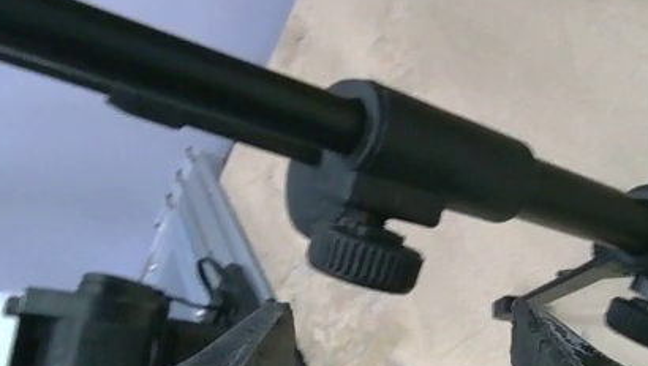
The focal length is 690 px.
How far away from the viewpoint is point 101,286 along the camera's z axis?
416mm

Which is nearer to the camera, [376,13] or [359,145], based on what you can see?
[359,145]

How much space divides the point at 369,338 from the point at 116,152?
0.41 meters

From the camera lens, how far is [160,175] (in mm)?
731

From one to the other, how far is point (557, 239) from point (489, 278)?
4.2cm

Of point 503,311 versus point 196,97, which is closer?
point 196,97

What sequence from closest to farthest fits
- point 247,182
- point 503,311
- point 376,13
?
point 503,311 → point 376,13 → point 247,182

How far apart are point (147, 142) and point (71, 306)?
12.98 inches

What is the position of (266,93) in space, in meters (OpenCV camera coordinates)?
(-0.009, -0.014, 0.114)

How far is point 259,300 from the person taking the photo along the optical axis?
0.51 metres

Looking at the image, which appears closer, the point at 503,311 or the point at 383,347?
the point at 503,311

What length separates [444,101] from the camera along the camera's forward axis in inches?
14.87

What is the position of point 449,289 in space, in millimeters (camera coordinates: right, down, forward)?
(62, 53, 332)

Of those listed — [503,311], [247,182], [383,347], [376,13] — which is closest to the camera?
[503,311]

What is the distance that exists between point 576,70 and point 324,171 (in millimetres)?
209

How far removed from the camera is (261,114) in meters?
0.11

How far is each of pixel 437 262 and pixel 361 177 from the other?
0.24 m

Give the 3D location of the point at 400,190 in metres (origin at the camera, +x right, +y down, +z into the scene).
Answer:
(0.014, 0.001, 0.124)

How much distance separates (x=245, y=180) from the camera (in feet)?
1.98

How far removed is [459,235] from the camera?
33.8 centimetres

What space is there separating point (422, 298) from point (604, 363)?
0.25m

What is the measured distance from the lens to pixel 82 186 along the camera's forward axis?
2.338 feet

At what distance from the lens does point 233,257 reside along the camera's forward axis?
574 mm
